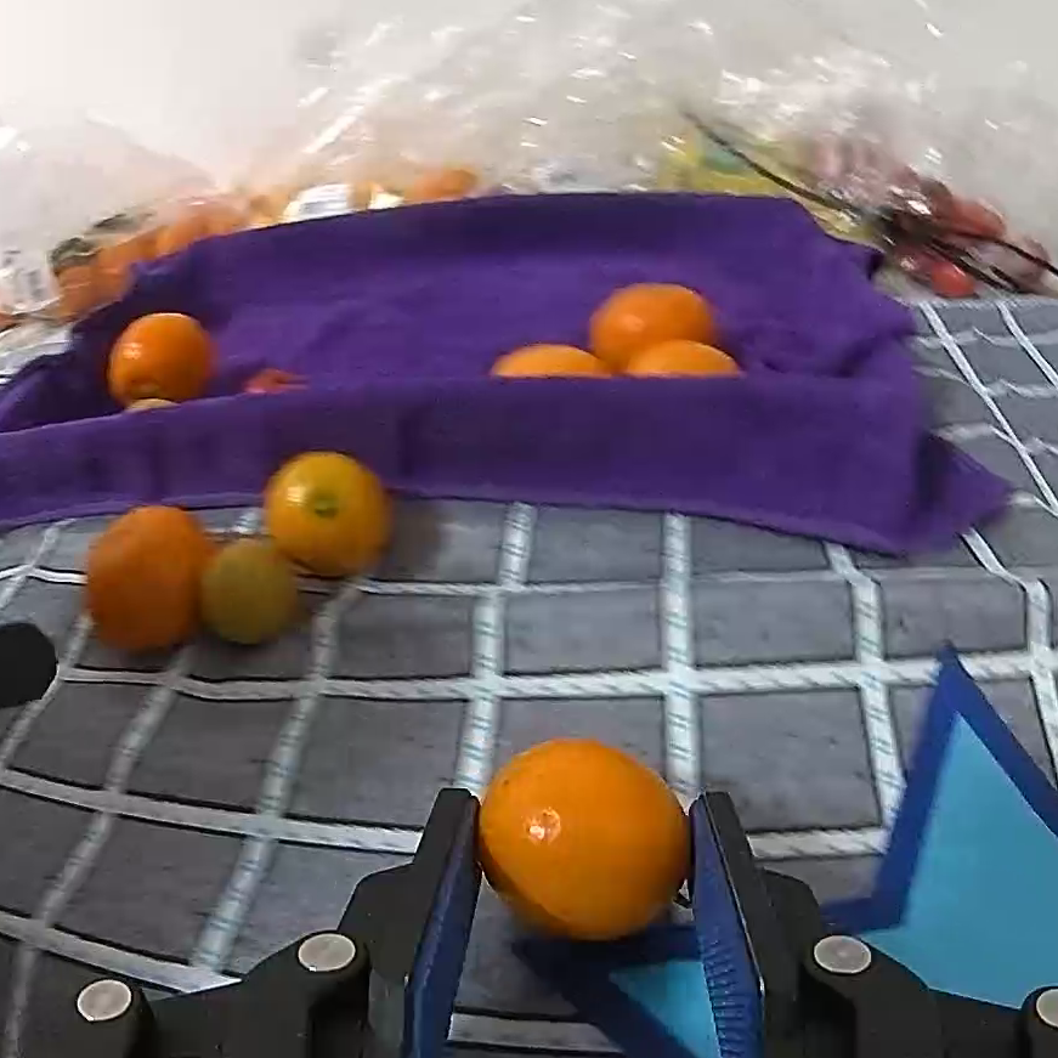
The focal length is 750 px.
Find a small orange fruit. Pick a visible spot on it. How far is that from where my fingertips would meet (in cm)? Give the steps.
Where the fingertips would meet: at (590, 829), depth ≈ 12.9 cm
Small orange fruit: at (583, 854), depth ≈ 10.2 cm
Ahead = object depth - fingertip depth = 10.2 - 12.9 = -2.7 cm
Right of the fingertips ≈ -0.1 cm
Down from the fingertips ≈ -0.4 cm
Straight-line distance = sqrt(ahead^2 + right^2 + down^2) = sqrt((-2.7)^2 + (-0.1)^2 + (-0.4)^2) = 2.7 cm
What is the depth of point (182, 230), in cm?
41.1
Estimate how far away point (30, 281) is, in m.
0.355
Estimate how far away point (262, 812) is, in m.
0.144
